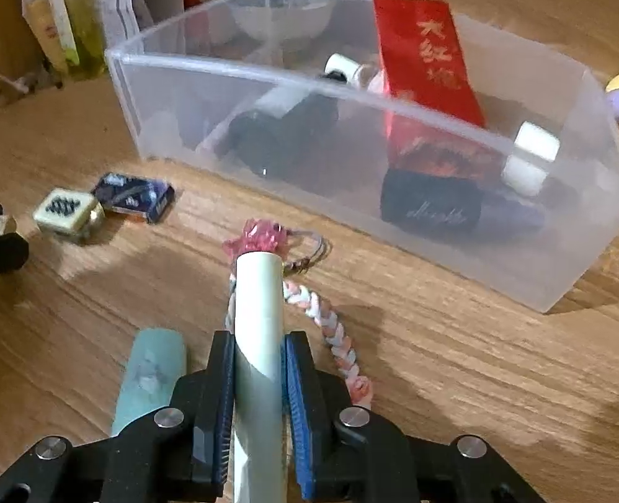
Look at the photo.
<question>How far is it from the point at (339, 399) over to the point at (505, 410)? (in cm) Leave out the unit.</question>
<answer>8.9</answer>
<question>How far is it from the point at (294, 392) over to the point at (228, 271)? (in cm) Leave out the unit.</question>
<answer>9.3</answer>
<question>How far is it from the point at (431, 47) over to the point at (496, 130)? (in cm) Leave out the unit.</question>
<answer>9.0</answer>
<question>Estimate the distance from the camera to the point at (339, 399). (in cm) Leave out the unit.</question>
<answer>8.7</answer>
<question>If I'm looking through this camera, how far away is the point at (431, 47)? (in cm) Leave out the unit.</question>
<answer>20.8</answer>
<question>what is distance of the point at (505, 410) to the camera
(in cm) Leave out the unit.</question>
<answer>13.0</answer>
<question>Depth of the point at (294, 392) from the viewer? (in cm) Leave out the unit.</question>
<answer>8.8</answer>
